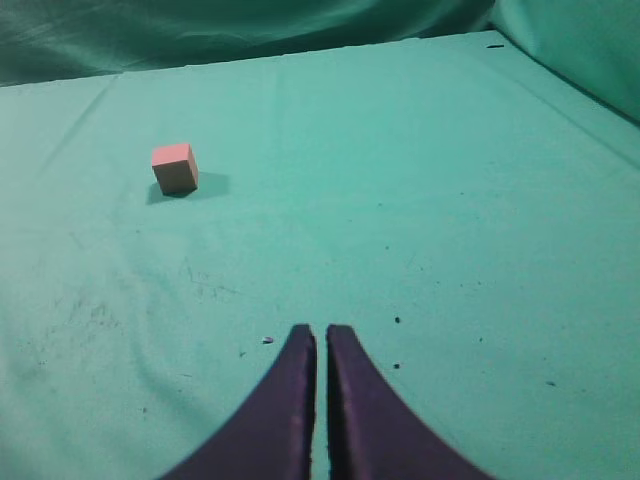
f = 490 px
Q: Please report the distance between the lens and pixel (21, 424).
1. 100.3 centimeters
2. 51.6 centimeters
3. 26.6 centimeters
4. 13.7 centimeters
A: 3
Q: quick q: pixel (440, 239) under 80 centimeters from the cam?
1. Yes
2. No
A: 1
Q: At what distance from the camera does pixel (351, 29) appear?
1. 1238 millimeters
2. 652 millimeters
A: 2
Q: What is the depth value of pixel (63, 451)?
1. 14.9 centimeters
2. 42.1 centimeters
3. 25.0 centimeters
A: 3
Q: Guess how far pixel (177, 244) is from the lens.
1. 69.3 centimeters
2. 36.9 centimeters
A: 2
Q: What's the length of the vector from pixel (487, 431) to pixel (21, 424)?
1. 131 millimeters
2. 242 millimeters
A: 2
